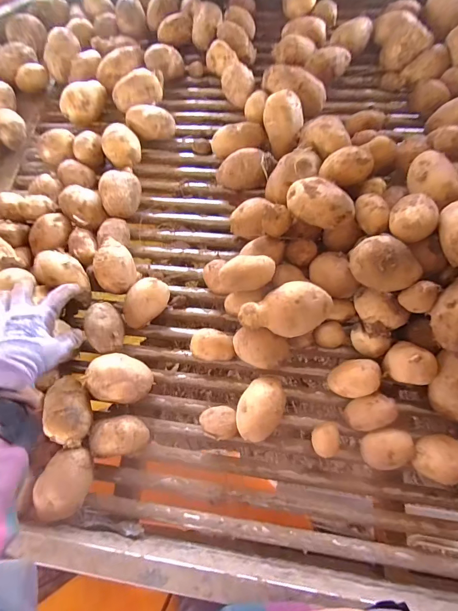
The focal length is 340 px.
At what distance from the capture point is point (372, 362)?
1.269 ft

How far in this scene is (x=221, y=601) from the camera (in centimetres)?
32.0

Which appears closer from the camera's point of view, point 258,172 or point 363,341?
point 363,341

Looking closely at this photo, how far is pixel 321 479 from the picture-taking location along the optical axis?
39.2cm

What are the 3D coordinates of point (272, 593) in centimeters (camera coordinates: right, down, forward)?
(3.9, 26.4, 31.5)

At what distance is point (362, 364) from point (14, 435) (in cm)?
34.8

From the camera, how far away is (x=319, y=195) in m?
0.41

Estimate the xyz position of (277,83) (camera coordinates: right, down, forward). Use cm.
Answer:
(7.7, -35.3, 54.7)

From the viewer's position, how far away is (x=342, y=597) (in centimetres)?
31.2

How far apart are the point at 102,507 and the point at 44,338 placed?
0.691 ft

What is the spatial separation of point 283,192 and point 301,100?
18.4 cm

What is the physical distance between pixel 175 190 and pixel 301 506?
1.569ft

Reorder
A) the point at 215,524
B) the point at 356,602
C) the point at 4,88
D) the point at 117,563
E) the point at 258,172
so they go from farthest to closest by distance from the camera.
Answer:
the point at 4,88 → the point at 258,172 → the point at 215,524 → the point at 117,563 → the point at 356,602

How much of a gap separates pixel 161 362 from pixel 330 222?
283mm

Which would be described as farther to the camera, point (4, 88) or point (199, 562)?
point (4, 88)

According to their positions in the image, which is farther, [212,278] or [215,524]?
[212,278]

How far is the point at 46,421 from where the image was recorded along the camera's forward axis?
0.39 m

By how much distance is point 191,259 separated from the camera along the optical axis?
517 mm

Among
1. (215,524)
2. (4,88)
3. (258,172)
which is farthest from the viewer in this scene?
(4,88)

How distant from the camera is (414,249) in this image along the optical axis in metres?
0.40

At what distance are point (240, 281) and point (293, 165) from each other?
0.18 metres

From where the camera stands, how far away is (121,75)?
24.04 inches

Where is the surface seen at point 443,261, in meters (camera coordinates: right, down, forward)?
(0.235, -0.048, 0.376)
